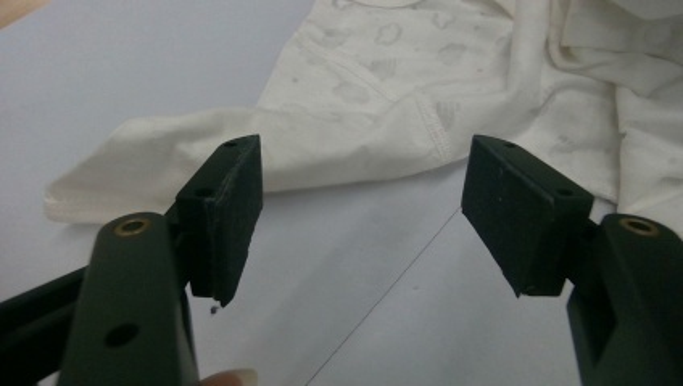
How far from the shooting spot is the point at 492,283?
0.16m

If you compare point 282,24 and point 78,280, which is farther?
point 282,24

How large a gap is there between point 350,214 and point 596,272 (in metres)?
0.11

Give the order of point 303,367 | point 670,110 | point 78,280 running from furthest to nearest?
point 670,110 > point 303,367 > point 78,280

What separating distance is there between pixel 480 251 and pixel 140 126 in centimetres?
16.2

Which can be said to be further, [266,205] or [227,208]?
[266,205]

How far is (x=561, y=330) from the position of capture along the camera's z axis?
0.484ft

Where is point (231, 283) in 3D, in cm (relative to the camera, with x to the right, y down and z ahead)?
(-2.6, 2.2, 8.5)

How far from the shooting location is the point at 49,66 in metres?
0.22

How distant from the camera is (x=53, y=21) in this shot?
235mm

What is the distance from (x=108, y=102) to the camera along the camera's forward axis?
0.21 m

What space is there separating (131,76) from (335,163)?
0.473 feet

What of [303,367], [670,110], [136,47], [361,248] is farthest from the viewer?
[136,47]

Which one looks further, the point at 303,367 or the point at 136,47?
the point at 136,47

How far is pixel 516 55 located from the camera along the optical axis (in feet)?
0.66

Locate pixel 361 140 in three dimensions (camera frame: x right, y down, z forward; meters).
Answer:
(0.011, -0.026, 0.176)

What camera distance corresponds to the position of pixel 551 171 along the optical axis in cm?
8.8

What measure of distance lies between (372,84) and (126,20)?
0.17 m

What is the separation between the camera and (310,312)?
15.3 cm

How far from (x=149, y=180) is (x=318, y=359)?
4.33 inches

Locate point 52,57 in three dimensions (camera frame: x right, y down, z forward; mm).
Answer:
(-185, -87, 222)

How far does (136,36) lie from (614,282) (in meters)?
0.27

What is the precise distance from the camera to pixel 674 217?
16.0 centimetres
